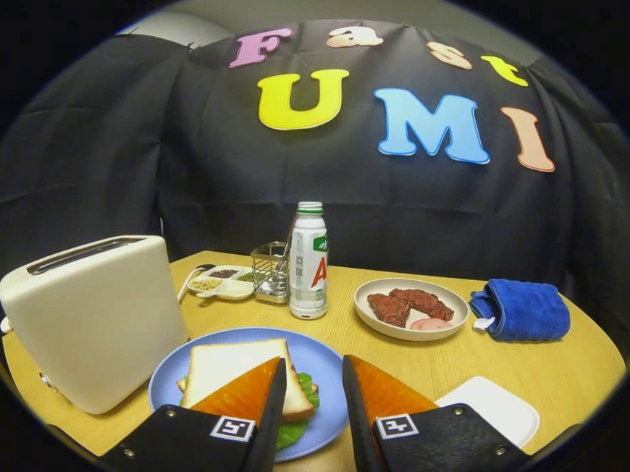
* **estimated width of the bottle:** 5.6 centimetres.
